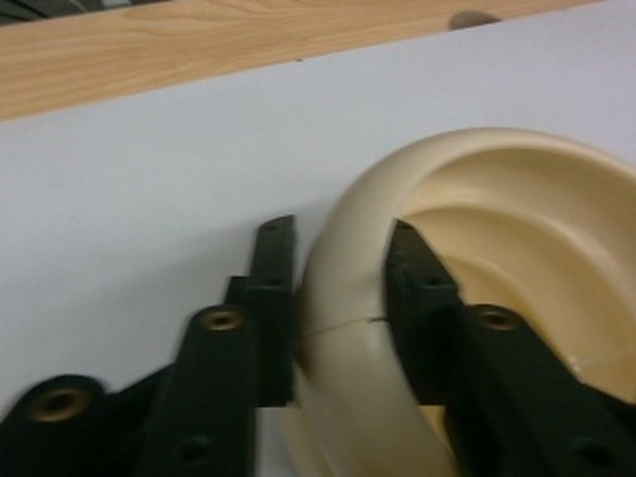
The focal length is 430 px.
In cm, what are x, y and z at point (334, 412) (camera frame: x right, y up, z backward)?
(0.2, -2.6, -6.5)

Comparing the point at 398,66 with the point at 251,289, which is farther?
the point at 398,66

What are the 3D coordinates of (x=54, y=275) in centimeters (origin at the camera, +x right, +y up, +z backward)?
(-10.6, -1.5, -16.8)

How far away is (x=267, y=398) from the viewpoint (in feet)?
0.229

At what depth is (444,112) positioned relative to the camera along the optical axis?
0.801 ft

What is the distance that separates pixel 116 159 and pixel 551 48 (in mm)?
274

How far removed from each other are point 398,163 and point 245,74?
178mm

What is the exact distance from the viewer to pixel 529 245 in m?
0.123

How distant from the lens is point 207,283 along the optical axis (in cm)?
17.7

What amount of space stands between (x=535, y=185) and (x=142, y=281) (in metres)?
0.144

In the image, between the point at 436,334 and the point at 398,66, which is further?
the point at 398,66

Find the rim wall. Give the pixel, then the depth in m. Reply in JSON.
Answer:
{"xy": [344, 299], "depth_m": 0.069}

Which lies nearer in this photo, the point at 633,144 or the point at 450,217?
the point at 450,217

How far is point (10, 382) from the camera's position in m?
0.148

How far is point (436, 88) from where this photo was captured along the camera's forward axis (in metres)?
0.252

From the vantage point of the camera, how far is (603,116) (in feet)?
0.859

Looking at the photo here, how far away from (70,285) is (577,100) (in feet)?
0.952

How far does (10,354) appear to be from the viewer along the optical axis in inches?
5.97
